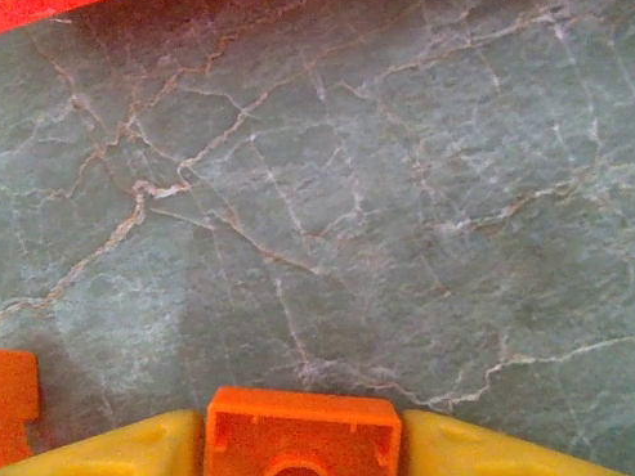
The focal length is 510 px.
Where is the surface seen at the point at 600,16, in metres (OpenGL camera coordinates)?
(0.046, 0.036, -0.084)

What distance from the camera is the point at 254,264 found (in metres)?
0.103

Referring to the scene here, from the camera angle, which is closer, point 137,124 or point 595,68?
point 595,68

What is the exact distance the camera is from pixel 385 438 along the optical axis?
0.083m

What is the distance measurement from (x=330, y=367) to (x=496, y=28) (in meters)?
0.069

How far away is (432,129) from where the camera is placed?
0.302 feet

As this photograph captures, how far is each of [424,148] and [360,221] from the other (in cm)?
1.8

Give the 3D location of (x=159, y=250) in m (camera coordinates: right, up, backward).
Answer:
(-0.035, -0.003, -0.110)

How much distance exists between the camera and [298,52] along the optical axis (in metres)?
0.100

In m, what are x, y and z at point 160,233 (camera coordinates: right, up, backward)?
(-0.035, 0.001, -0.110)

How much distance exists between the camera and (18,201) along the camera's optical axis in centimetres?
12.3

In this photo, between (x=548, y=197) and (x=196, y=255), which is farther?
(x=196, y=255)

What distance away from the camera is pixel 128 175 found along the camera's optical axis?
0.369 feet

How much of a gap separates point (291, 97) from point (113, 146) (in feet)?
0.144

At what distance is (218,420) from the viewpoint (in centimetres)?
8.4

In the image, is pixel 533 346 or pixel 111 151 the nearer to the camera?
pixel 533 346

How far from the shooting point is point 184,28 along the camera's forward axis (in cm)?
10.8

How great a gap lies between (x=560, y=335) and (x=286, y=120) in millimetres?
64

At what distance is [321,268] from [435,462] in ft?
0.134

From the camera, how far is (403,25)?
9.4 centimetres

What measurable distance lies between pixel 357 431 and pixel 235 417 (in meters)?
0.021
